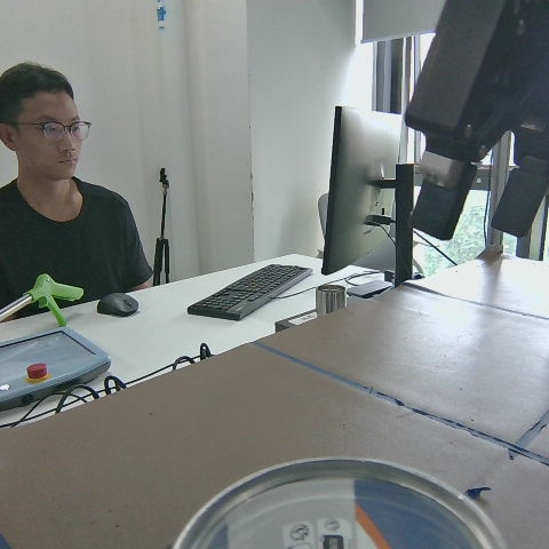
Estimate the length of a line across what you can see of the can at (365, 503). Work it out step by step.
Physical span ≈ 22.7 cm
Endpoints: (206, 503), (475, 503)
Span in the image = 475 - 206 = 269 px
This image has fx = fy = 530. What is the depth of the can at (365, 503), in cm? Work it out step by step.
Distance from the camera = focal length * physical span / span in the image = 530 * 22.7 / 269 = 44.7 cm
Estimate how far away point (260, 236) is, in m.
2.418
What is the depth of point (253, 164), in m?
2.321
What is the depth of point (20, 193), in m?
1.288
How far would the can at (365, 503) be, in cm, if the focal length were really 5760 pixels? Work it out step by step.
Distance from the camera = focal length * physical span / span in the image = 5760 * 22.7 / 269 = 486.1 cm
